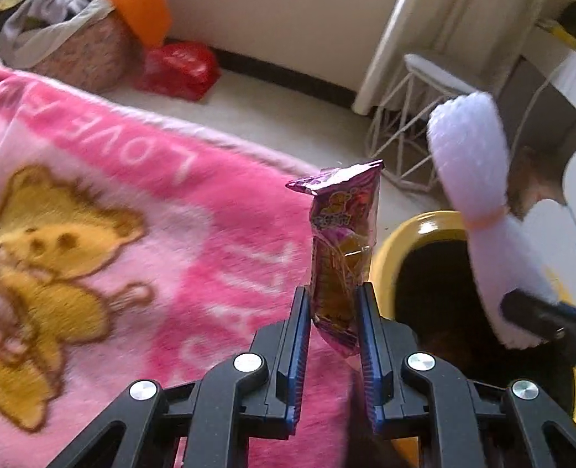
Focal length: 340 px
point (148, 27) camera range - 113 cm
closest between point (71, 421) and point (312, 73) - Point (71, 421)
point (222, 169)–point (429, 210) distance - 100 cm
